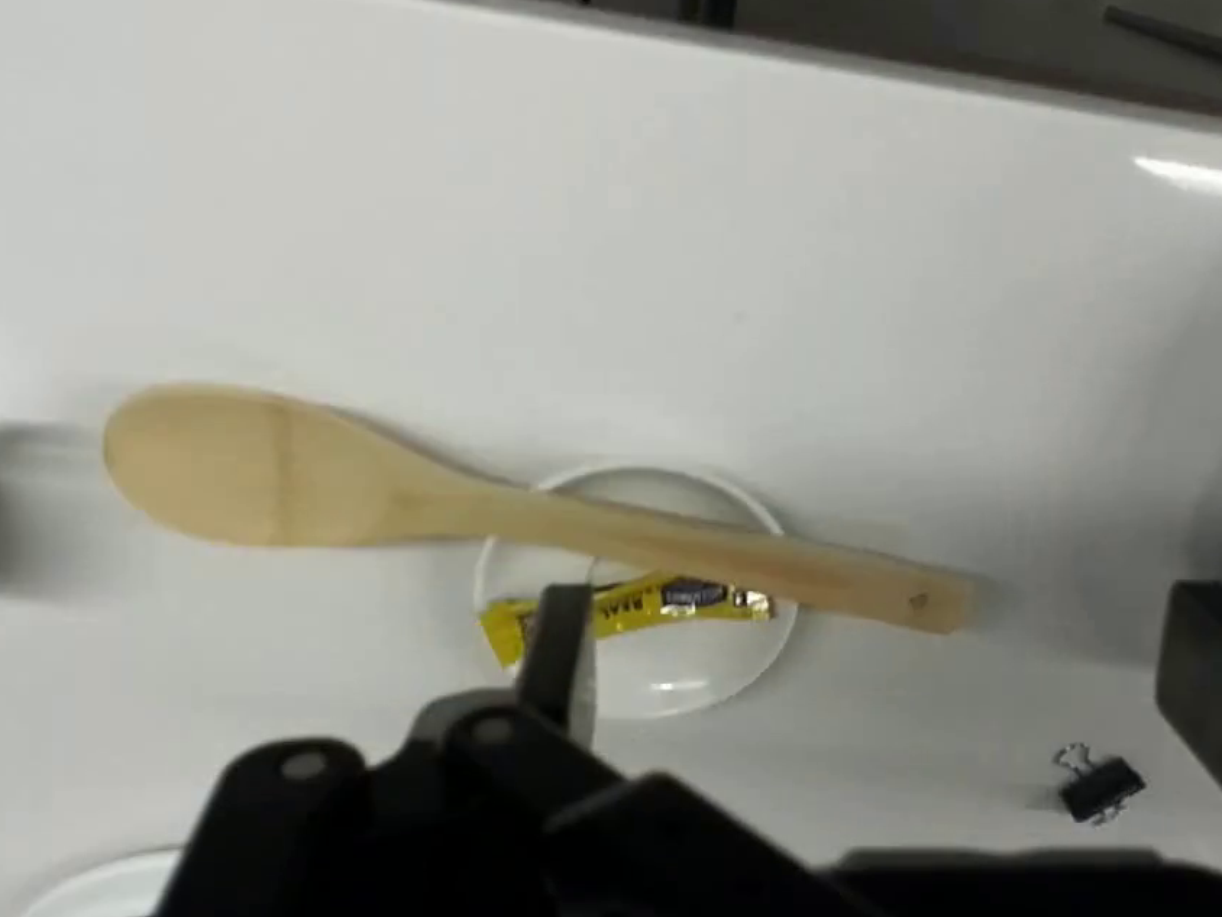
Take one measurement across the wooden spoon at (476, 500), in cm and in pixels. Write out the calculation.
True size ≈ 27.6 cm
Edge pixels: (104, 447), (910, 562)
Size in pixels = √((910 − 104)² + (562 − 447)²) = 814 px
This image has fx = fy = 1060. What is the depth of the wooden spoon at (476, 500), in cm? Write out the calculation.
Distance = focal length × true size ÷ size in pixels = 1060 × 27.6 ÷ 814 = 35.9 cm
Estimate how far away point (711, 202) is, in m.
0.338
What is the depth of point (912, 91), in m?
0.324
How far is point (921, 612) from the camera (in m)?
0.385
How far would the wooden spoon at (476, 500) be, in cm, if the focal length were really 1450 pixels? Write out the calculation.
Distance = focal length × true size ÷ size in pixels = 1450 × 27.6 ÷ 814 = 49.2 cm
